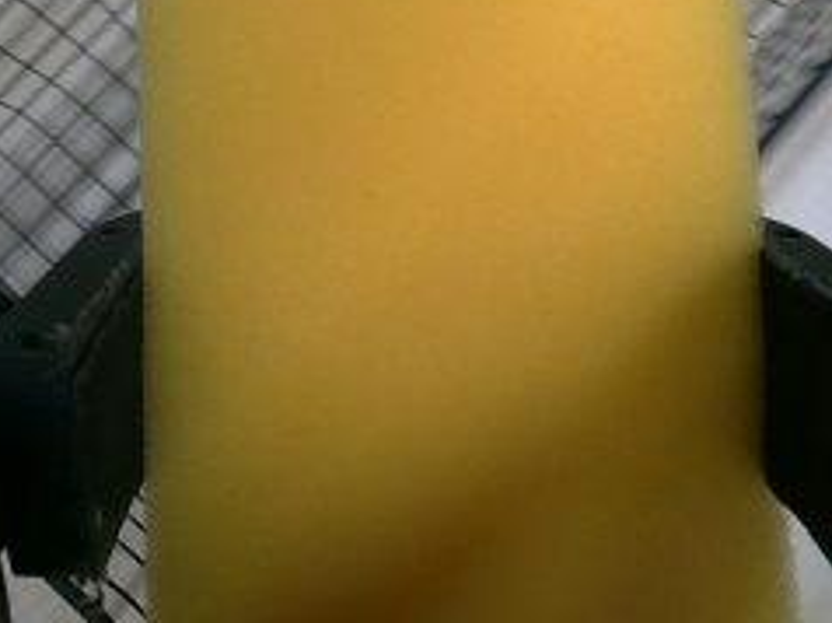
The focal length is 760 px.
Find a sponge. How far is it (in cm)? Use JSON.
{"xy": [442, 239], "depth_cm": 7.9}
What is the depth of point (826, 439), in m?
0.074
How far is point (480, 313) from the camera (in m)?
0.079
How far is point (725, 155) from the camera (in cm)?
8.2
